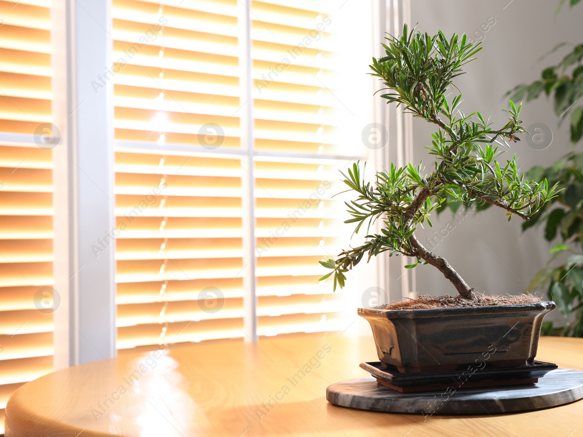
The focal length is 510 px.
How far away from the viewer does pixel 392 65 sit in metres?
0.67

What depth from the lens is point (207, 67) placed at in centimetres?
191

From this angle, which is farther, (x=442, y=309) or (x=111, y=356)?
(x=111, y=356)

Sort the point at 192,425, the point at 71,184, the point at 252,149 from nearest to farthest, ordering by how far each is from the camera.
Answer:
the point at 192,425 < the point at 71,184 < the point at 252,149

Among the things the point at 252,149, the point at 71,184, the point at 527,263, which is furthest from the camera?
the point at 527,263

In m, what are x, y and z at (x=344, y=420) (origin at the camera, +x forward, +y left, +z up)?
(0.61, -0.06, -0.24)

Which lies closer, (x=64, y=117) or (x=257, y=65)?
(x=64, y=117)

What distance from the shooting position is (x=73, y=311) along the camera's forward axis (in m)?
1.56

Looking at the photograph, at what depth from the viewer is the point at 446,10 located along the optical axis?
88.7 inches

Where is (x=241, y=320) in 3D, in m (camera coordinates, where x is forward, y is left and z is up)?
(1.91, 0.19, -0.38)

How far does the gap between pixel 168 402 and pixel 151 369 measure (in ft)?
0.92

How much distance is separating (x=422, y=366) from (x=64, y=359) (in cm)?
127

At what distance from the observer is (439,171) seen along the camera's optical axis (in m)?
0.64

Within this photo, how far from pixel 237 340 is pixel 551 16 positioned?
6.95 ft

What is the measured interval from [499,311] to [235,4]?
1.70 meters

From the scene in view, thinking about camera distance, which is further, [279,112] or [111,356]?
[279,112]

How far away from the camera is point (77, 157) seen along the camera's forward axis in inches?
62.2

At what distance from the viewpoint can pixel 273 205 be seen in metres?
2.01

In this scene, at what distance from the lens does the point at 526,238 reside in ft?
7.80

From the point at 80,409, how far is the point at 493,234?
201cm

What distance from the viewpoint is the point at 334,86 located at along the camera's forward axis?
2.16m

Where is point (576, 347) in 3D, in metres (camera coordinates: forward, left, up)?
(1.10, -0.62, -0.28)

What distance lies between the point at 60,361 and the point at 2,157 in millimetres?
642
